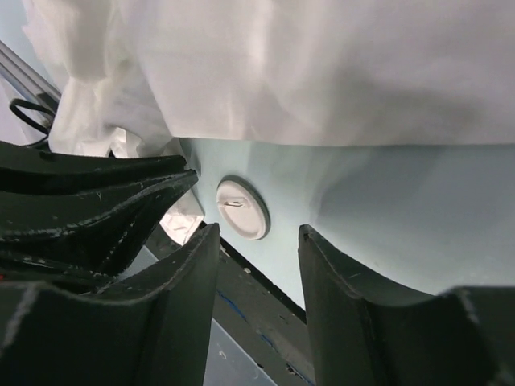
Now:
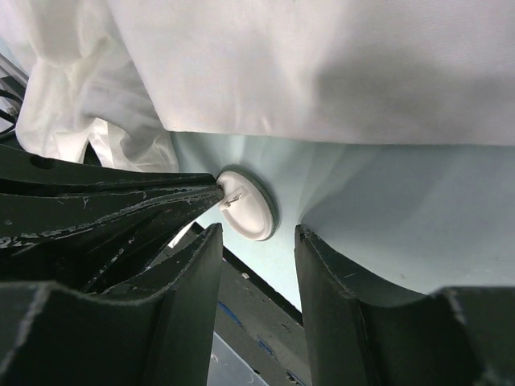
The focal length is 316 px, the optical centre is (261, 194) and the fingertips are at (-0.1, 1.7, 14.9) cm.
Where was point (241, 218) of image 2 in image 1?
[238, 220]
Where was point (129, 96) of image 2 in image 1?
[144, 109]
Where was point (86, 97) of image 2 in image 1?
[109, 110]
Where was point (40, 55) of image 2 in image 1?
[72, 75]
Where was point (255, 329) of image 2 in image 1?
[257, 322]
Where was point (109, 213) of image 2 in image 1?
[120, 202]
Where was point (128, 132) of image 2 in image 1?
[143, 139]
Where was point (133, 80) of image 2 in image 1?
[148, 95]
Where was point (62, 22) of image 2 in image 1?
[91, 47]
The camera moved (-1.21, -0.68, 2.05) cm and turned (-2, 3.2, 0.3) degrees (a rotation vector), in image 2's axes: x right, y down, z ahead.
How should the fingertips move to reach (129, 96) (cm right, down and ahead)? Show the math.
In image 1: (144, 109)
Lens distortion: small
Without the rotation = (144, 109) rotated by (2, -3.2, -0.3) degrees = (122, 96)
Parallax in x = 122 - 129 = -7 px, too small to triangulate
Estimated depth ~ 15.4 cm
Right of the camera = (x - centre x) * depth / focal length = (129 - 261) * 15.4 / 316 = -6.4 cm
Down from the camera = (y - centre y) * depth / focal length = (96 - 194) * 15.4 / 316 = -4.8 cm
Offset = (right, down, depth) - fingertips = (-6.4, -4.8, 15.4) - (-0.1, 1.7, 14.9) = (-6.3, -6.5, 0.5) cm
Would the fingertips close on that exact spot? no
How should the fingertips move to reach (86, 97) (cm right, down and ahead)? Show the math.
In image 1: (109, 110)
Lens distortion: small
Without the rotation = (109, 110) rotated by (2, -3.2, -0.3) degrees = (84, 96)
Parallax in x = 84 - 86 = -2 px, too small to triangulate
Estimated depth ~ 16.8 cm
Right of the camera = (x - centre x) * depth / focal length = (86 - 261) * 16.8 / 316 = -9.3 cm
Down from the camera = (y - centre y) * depth / focal length = (97 - 194) * 16.8 / 316 = -5.2 cm
Offset = (right, down, depth) - fingertips = (-9.3, -5.2, 16.8) - (-0.1, 1.7, 14.9) = (-9.2, -6.9, 1.9) cm
Would the fingertips close on that exact spot? no
